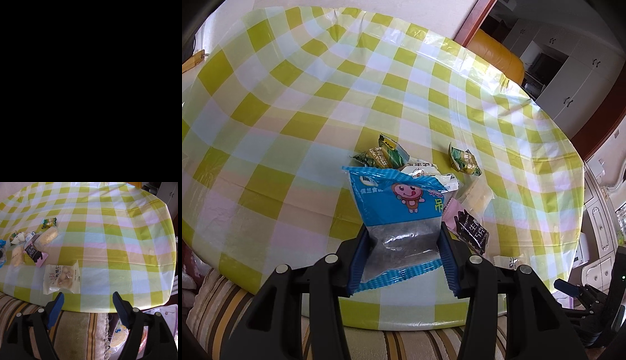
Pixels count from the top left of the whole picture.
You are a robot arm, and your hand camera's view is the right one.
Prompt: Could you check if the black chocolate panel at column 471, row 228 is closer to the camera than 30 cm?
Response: yes

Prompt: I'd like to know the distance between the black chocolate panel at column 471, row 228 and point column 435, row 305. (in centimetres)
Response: about 9.6 cm

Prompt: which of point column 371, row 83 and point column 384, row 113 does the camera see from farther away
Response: point column 371, row 83

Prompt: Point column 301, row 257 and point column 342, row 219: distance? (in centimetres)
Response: about 5.7 cm

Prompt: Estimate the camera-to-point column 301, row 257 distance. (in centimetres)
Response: about 12.5 cm

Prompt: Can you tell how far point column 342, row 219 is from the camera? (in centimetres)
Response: about 16.2 cm

